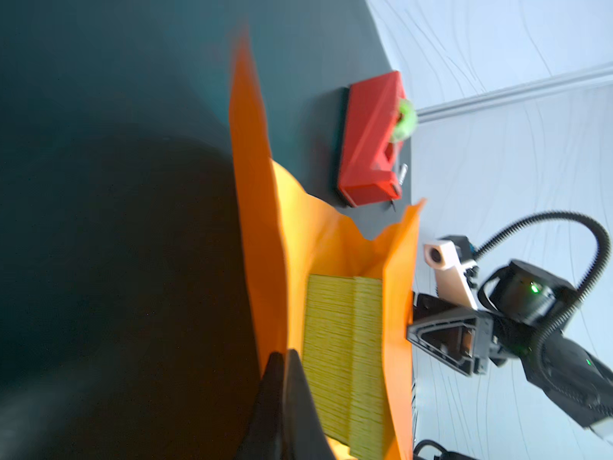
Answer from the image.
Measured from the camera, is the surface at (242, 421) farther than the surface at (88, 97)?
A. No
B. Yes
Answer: B. Yes
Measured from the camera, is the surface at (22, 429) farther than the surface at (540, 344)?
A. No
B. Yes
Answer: A. No
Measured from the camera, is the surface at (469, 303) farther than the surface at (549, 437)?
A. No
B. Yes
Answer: A. No
